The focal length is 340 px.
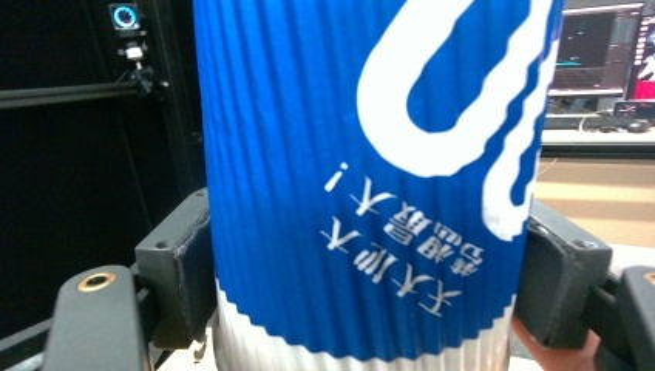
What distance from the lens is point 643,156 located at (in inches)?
33.01

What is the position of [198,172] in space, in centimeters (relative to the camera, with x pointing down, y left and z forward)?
(-4.8, 48.3, 126.7)

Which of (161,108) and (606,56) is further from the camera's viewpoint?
(606,56)

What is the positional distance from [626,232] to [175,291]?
1.620 m

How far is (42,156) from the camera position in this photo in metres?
0.871

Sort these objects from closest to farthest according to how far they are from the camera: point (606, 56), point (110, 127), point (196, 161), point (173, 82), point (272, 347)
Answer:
point (272, 347), point (110, 127), point (173, 82), point (196, 161), point (606, 56)

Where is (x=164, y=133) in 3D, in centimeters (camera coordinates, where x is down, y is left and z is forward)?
(-18.3, 57.7, 119.2)

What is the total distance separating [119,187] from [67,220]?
175 mm

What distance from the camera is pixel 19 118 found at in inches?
32.41

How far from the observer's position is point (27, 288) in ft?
2.765

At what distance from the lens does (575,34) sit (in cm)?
139.0

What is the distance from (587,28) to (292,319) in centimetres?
182.7

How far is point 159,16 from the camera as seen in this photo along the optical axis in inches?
41.63

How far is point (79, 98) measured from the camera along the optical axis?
0.932 m

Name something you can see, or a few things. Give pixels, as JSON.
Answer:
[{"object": "blue cup", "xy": [371, 170]}]

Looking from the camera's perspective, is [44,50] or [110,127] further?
[110,127]

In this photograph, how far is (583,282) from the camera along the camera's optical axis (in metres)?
0.065

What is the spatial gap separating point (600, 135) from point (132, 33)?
1.497 metres
